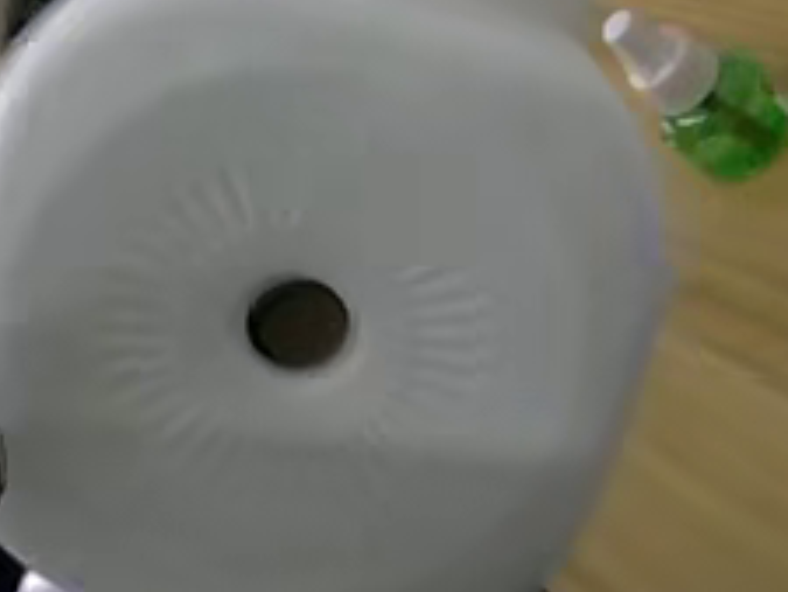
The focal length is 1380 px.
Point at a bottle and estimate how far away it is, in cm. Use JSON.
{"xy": [726, 113], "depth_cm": 48.7}
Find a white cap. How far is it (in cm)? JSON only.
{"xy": [663, 61], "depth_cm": 47.9}
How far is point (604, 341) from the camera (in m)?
0.111
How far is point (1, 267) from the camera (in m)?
0.106
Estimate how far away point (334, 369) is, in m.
0.112
